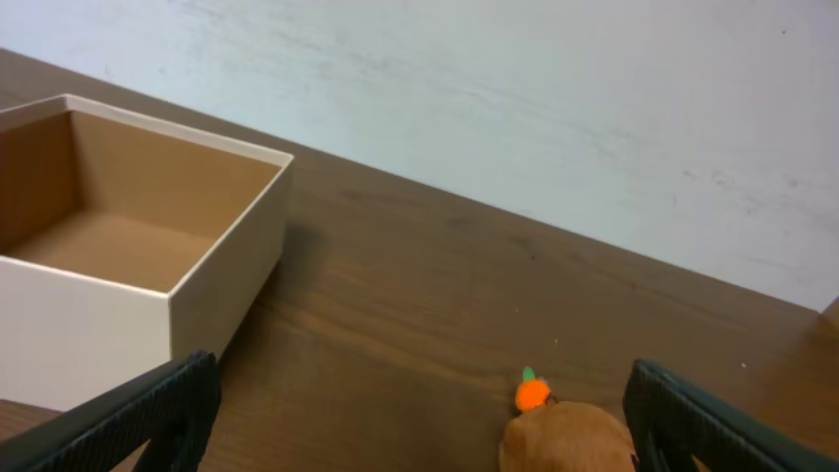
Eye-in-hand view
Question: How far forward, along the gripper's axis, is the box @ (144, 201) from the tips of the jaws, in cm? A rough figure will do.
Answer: 27 centimeters.

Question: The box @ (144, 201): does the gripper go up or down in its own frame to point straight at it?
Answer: Down.

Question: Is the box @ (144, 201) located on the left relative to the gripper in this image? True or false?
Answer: True.

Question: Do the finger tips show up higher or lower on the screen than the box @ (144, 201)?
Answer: Lower.

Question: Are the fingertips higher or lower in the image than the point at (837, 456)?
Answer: Higher.

